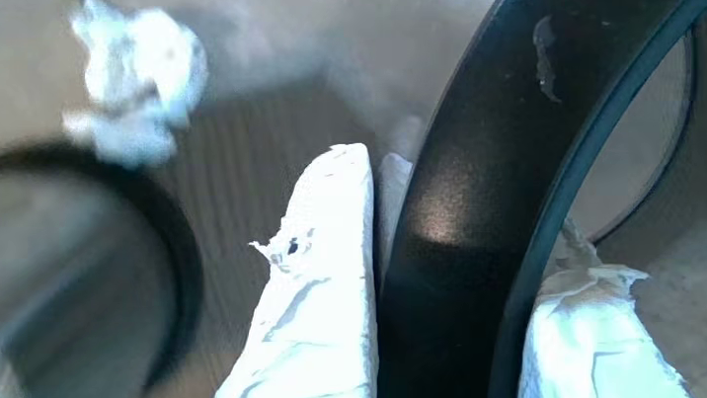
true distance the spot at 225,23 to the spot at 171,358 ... 0.280 m
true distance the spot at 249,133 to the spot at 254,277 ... 0.120 m
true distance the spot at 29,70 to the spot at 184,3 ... 0.131 m
